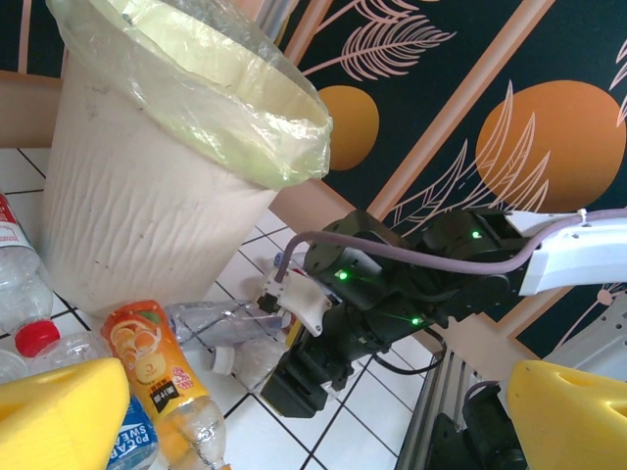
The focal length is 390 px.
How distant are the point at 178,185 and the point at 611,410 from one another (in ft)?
1.083

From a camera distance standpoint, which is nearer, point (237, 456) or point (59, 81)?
point (237, 456)

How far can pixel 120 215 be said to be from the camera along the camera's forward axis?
14.11 inches

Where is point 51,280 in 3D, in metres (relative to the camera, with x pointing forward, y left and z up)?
(0.423, 0.287, -0.048)

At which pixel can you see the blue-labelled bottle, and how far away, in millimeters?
[132, 446], 296 millimeters

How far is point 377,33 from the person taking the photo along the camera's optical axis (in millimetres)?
753

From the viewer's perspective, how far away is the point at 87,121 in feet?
1.067

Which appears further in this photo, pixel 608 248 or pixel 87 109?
pixel 87 109

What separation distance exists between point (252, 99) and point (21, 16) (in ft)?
0.985

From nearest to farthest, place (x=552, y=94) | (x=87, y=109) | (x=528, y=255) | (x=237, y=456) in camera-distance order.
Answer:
(x=528, y=255), (x=87, y=109), (x=237, y=456), (x=552, y=94)

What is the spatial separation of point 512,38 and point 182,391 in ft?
2.426

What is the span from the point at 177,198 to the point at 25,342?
18.2cm

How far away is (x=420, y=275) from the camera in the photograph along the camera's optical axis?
29.9 cm

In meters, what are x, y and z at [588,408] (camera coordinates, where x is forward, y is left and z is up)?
(0.069, -0.050, -0.031)

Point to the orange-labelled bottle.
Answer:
(148, 363)

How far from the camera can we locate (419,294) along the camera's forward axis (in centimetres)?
30.2

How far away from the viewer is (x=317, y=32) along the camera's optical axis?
2.630 feet

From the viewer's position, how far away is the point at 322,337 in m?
0.374

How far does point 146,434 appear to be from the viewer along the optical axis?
1.016 ft
